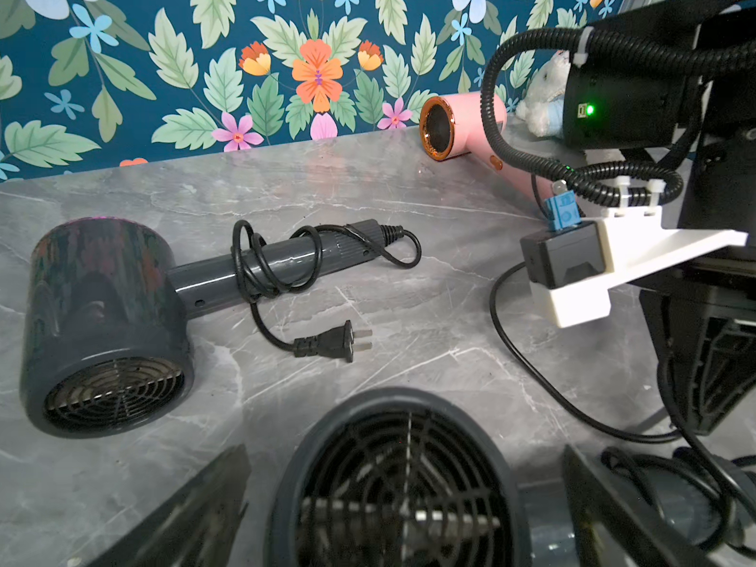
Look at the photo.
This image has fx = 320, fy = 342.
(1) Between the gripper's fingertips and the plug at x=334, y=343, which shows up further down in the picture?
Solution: The gripper's fingertips
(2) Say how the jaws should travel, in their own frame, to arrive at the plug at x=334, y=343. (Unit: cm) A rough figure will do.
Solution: 5 cm left; 5 cm down; 12 cm forward
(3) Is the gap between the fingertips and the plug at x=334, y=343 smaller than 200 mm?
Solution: Yes
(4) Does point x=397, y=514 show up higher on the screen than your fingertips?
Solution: No
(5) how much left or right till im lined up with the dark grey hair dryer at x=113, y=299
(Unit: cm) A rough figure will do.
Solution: 16 cm left
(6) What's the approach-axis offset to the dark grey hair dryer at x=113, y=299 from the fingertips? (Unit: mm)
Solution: 91 mm
